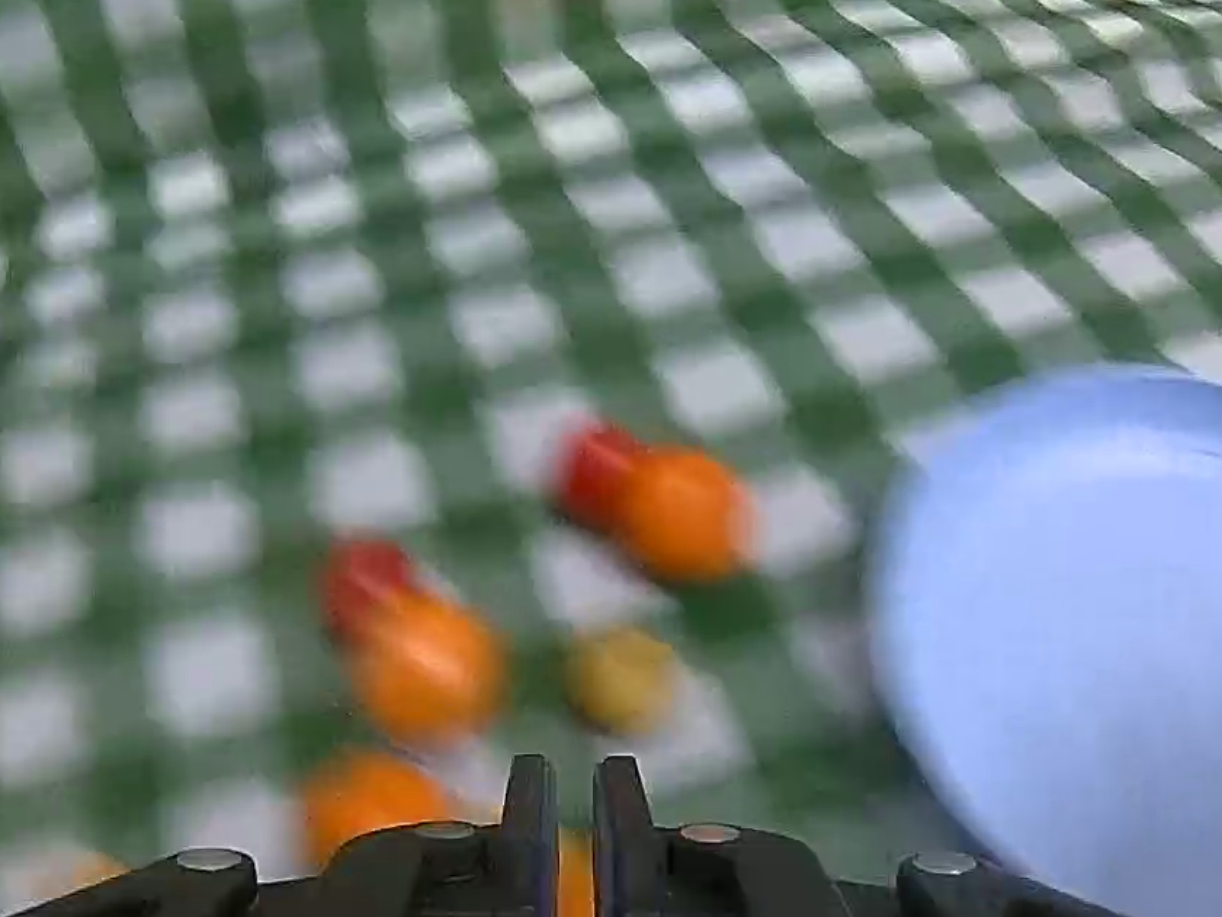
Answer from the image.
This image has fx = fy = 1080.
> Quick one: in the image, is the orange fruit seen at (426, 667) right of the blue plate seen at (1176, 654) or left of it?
left
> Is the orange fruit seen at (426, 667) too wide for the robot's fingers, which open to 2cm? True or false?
true
